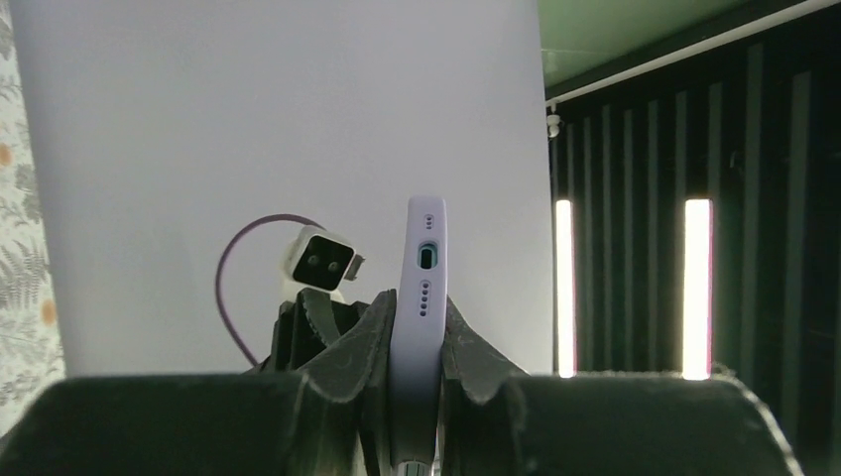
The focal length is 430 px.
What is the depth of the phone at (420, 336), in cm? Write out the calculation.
Real size ~ 1.2 cm
Opposite edges: (391, 334), (443, 338)
Apparent size = sqrt((443 - 391)**2 + (338 - 334)**2) = 52 px
Distance from the camera = focal length * real size / apparent size = 430 * 1.2 / 52 = 9.9 cm
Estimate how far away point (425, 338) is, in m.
0.10
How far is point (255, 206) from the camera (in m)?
0.78
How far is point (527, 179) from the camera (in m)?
0.95
